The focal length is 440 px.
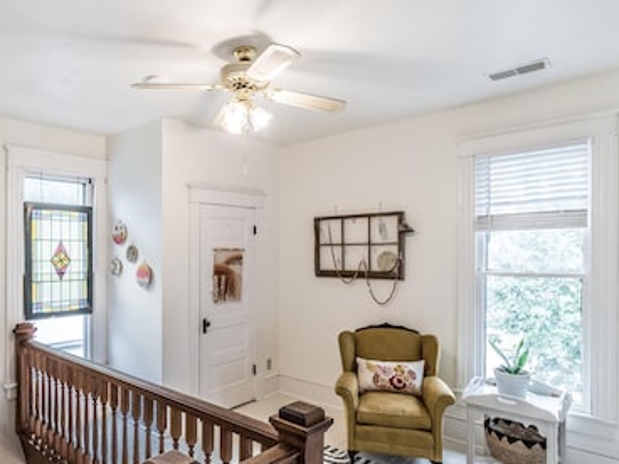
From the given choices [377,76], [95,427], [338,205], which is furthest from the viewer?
[338,205]

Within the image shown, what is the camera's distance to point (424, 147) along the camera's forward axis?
4.01 metres

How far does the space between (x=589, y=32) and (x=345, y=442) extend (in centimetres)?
312

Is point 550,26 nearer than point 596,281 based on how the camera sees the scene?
Yes

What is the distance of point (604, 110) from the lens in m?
3.35

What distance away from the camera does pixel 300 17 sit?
223 cm

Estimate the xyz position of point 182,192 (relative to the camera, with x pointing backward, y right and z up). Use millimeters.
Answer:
(-3717, -1140, 338)

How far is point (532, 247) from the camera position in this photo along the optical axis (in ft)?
11.8

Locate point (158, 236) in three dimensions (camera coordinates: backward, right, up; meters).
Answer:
(-3.53, -1.30, -0.04)

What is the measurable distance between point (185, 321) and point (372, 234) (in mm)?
1890

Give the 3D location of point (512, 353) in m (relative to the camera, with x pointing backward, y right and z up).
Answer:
(-3.55, 1.46, -0.94)

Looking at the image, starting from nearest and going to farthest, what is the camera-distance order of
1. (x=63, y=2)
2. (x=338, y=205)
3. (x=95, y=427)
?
1. (x=63, y=2)
2. (x=95, y=427)
3. (x=338, y=205)

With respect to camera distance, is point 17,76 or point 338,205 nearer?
point 17,76

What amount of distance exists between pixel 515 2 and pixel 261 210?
281cm

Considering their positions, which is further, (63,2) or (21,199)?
(21,199)

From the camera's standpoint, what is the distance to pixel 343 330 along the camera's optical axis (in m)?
4.33

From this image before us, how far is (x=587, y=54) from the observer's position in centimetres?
303

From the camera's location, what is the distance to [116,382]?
216 cm

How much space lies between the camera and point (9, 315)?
312 cm

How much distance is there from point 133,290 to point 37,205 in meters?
1.11

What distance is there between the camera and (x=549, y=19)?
2540mm

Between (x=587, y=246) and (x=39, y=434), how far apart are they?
409 centimetres

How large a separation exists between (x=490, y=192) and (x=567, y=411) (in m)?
1.62
